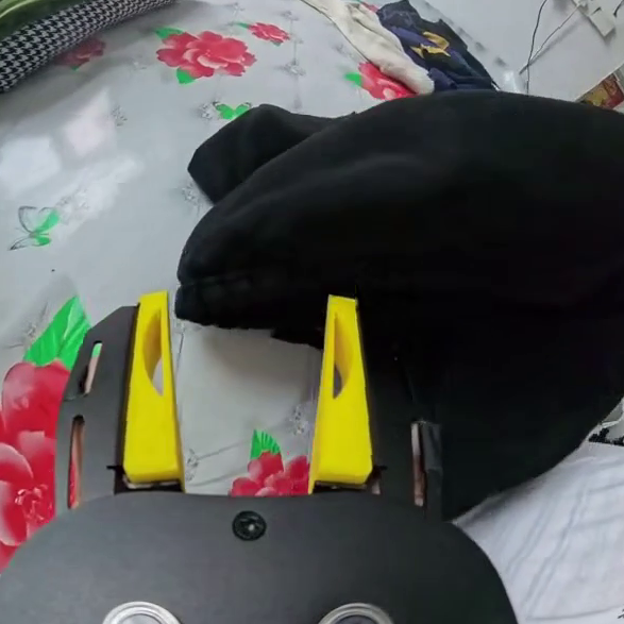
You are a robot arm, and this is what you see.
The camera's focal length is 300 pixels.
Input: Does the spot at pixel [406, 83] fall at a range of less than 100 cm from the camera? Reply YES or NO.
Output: YES
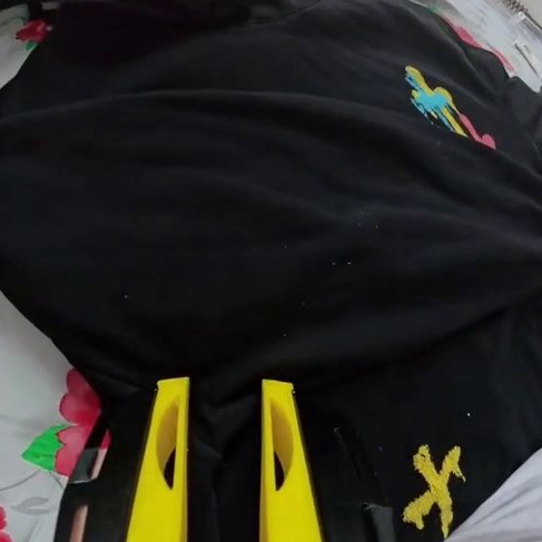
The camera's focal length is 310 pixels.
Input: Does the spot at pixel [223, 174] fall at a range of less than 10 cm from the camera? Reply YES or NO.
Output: NO
